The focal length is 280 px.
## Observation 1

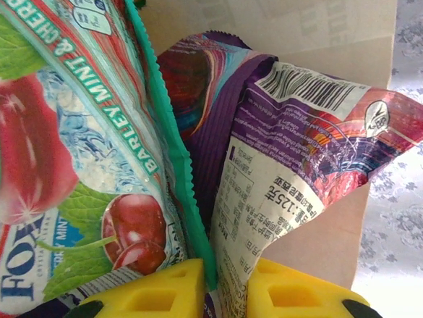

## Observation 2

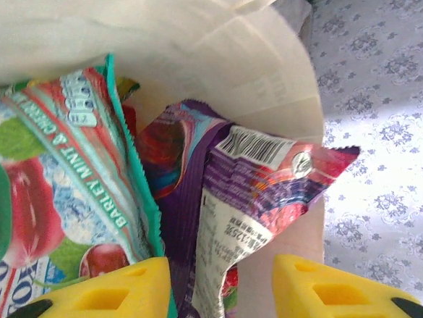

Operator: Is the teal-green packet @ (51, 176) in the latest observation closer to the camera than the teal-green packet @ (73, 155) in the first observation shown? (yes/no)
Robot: No.
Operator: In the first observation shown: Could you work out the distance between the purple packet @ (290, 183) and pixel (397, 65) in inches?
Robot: 19.5
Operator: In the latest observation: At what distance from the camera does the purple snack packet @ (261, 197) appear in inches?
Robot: 4.3
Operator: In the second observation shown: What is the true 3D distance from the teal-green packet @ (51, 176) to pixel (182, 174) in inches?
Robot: 2.2
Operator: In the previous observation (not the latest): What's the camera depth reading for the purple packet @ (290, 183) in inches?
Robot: 2.9
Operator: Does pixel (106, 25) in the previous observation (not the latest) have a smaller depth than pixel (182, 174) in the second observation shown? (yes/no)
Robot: Yes.
